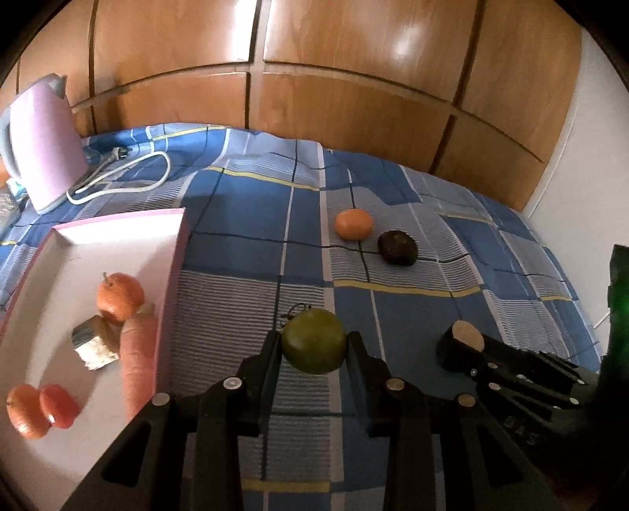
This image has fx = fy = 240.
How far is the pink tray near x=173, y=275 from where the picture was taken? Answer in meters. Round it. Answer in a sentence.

The distance between the lens and the pink tray near x=173, y=275 is 0.15m.

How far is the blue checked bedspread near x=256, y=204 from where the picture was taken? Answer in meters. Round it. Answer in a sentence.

The distance between the lens and the blue checked bedspread near x=256, y=204 is 0.26m.

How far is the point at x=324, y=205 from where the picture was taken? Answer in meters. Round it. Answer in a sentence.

The distance between the lens and the point at x=324, y=205 is 0.28m.

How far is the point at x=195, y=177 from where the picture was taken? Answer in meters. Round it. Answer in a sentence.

The distance between the lens and the point at x=195, y=177 is 0.26m.

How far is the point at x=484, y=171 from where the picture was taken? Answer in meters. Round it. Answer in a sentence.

The distance between the lens and the point at x=484, y=171 is 0.43m.

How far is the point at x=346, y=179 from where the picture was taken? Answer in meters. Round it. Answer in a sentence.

The distance between the lens and the point at x=346, y=179 is 0.30m.

